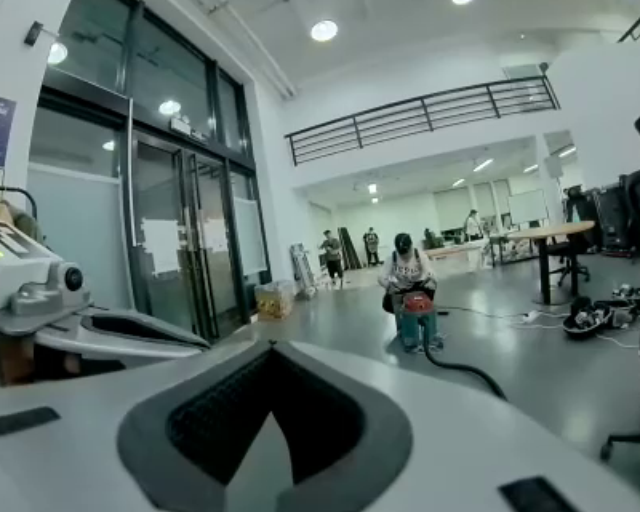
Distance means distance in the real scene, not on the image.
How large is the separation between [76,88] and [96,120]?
0.373 meters

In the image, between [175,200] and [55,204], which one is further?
[175,200]

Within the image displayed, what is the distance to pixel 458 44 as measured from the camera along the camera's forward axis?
421.4 cm

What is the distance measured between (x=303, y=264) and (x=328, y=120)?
335.6 centimetres

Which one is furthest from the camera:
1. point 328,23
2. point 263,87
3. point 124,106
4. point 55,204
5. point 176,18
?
point 263,87

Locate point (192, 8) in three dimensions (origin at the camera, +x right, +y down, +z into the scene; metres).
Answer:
(-1.735, -3.704, 2.179)

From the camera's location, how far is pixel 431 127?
181.60 inches

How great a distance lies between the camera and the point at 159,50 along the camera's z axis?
84.07 inches

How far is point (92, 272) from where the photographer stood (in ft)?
4.720

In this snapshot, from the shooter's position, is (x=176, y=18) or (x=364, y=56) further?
(x=364, y=56)

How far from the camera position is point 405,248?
2.373 metres

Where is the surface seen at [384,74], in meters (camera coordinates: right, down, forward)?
(1.666, -4.085, 4.706)

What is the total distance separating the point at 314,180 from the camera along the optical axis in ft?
17.270

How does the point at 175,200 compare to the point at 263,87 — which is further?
the point at 263,87

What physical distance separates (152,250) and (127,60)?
7.454 feet

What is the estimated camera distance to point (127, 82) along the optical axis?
1.680m

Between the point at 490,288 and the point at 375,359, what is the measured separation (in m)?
2.434

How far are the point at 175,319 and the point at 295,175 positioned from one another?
4153mm

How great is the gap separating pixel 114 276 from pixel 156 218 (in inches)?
29.71

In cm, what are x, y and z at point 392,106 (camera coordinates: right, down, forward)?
(171.2, -320.0, 473.0)

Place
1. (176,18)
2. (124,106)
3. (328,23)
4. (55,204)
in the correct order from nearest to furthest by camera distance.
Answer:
(55,204), (124,106), (176,18), (328,23)

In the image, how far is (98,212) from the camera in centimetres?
151.1

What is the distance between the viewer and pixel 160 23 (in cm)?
203.3
